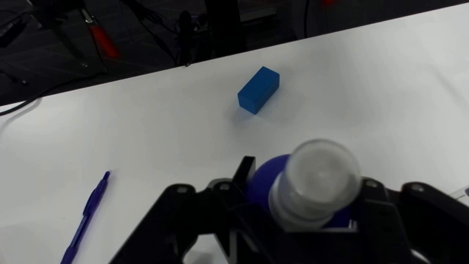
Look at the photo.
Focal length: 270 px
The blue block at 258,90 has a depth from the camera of 37 centimeters.
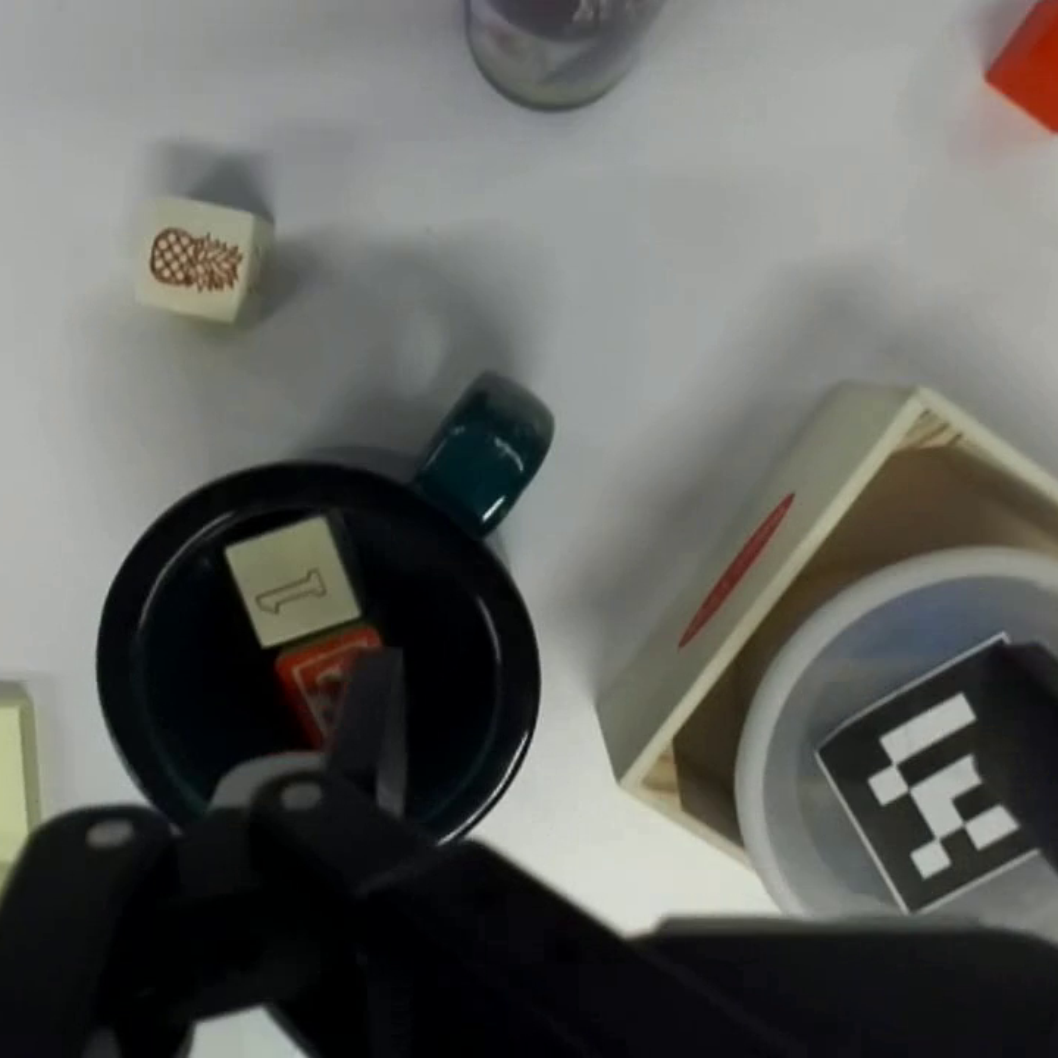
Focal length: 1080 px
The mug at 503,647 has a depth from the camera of 26 centimeters.
